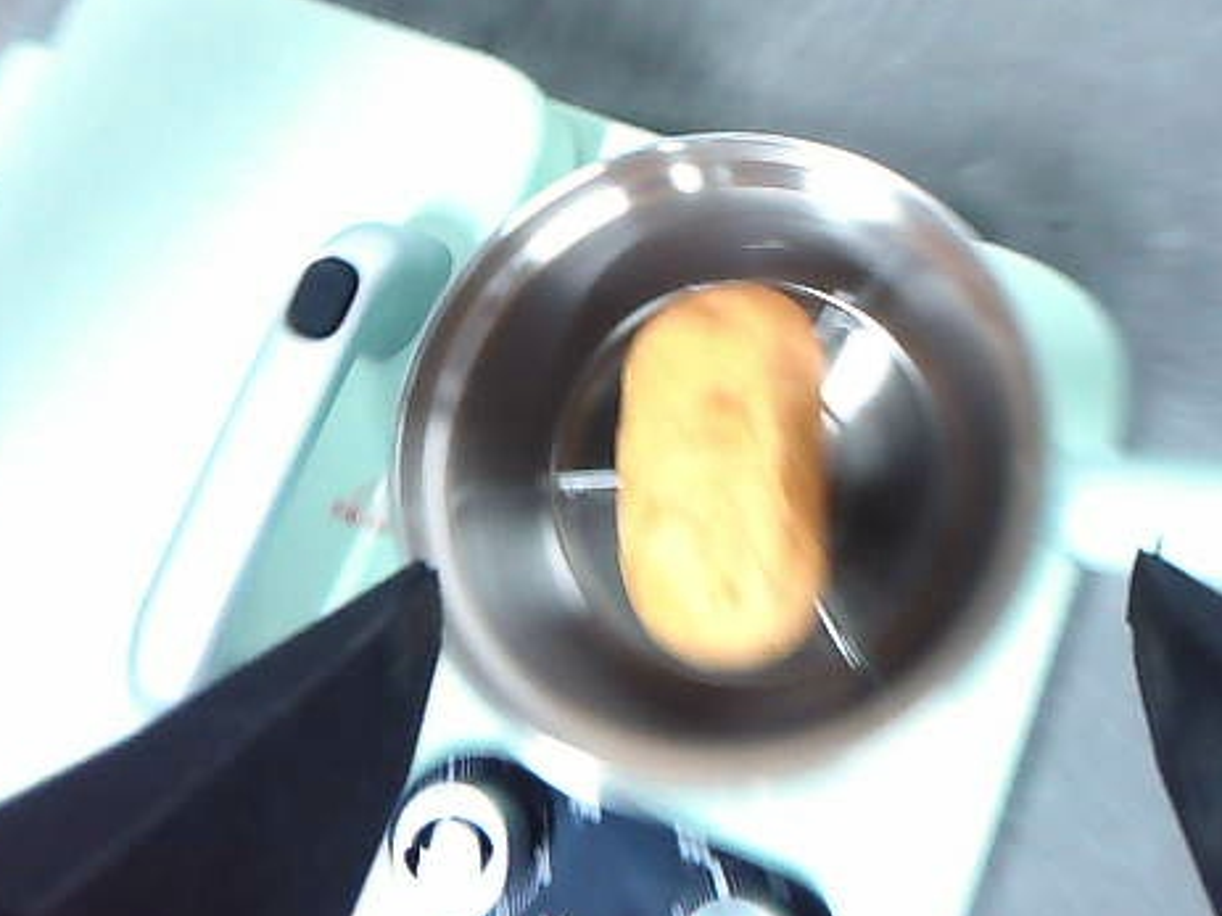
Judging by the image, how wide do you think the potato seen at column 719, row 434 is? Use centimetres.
4.8 centimetres.
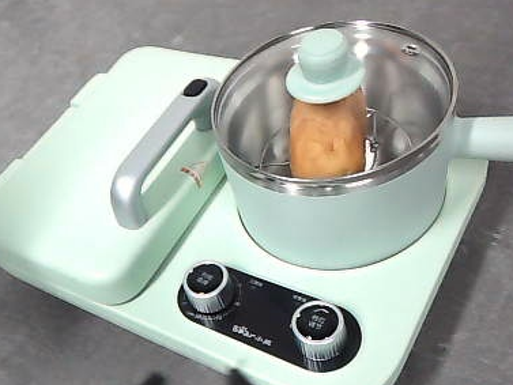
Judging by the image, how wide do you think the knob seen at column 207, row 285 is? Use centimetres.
3.3 centimetres.
